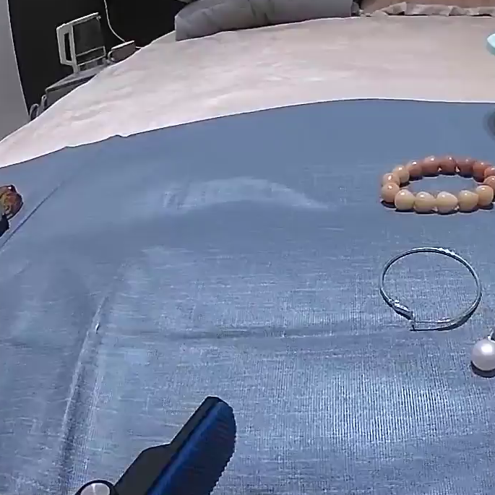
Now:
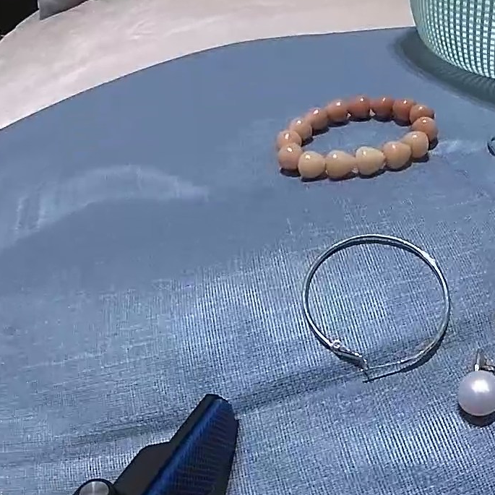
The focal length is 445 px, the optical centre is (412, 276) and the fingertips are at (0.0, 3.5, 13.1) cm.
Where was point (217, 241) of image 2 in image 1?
[326, 237]
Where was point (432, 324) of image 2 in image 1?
[465, 306]
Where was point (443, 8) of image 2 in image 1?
out of view
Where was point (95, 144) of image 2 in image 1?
[237, 158]
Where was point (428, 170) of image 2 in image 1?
[489, 214]
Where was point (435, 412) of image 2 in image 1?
[454, 360]
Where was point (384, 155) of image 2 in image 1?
[458, 200]
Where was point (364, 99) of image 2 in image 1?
[452, 158]
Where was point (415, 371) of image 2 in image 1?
[446, 331]
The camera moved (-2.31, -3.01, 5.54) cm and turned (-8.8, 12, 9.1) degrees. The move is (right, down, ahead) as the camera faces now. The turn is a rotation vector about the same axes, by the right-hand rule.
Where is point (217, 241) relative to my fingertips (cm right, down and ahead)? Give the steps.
In image 1: (326, 237)
Lens distortion: noticeable, but triangulation still works here
Corrected for the turn = (326, 237) rotated by (8.8, -12, -9.1) degrees = (209, 185)
Shift in y = 185 − 241 = -56 px
Pixels from centre = 185 − 276 = -91 px
Depth = (focal length × move down − pixels from centre × move ahead) ÷ shift = (445 × (-3.01) − (-91) × 5.54) ÷ (-56) = (-1339.45 − (-504.14)) ÷ (-56) = -835.31 ÷ (-56) = 14.9 cm
Right of the camera ≈ -7.0 cm
Down from the camera ≈ -1.3 cm
Offset = (right, down, depth) − fingertips = (-7.0, -1.3, 14.9) − (0.0, 3.5, 13.1) = (-7.0, -4.8, 1.8) cm
Would closing now pinch that exact spot? no
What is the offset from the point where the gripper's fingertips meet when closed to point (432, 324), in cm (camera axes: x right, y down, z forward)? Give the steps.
In image 1: (465, 306)
Lens distortion: small
Corrected for the turn = (465, 306) rotated by (8.8, -12, -9.1) degrees = (370, 236)
Shift in y = 236 − 324 = -88 px
Pixels from centre = 236 − 276 = -40 px
Depth = (focal length × move down − pixels from centre × move ahead) ÷ shift = (445 × (-3.01) − (-40) × 5.54) ÷ (-88) = (-1339.45 − (-221.6)) ÷ (-88) = -1117.85 ÷ (-88) = 12.7 cm
Right of the camera = (x − centre x) × depth ÷ focal length = (432 − 412) × 12.7 ÷ 445 = 0.6 cm
Down from the camera = (y − centre y) × depth ÷ focal length = (324 − 276) × 12.7 ÷ 445 = 1.4 cm
Offset = (right, down, depth) − fingertips = (0.6, 1.4, 12.7) − (0.0, 3.5, 13.1) = (0.6, -2.1, -0.4) cm
Would closing now pinch that exact spot? no
